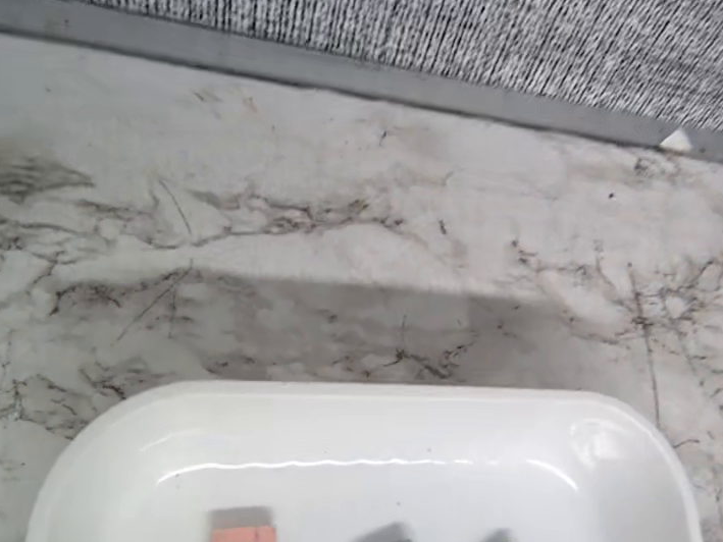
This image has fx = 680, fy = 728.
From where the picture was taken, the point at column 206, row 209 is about 0.322 m away.
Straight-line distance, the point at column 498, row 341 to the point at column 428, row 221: 0.066 m.
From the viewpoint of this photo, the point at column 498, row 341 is 0.328 m away.
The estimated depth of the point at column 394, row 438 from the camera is 0.282 m.
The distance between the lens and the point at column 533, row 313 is 0.339 m.
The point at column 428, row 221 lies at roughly 0.346 m from the camera.
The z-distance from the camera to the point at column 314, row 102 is 0.354 m.
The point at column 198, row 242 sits 0.315 m from the camera.
